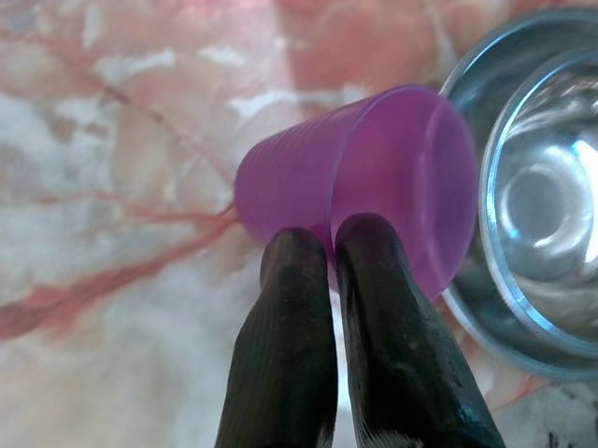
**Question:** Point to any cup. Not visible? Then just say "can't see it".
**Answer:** [383, 167]

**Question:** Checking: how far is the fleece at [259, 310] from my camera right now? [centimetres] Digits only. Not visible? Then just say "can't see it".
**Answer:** can't see it

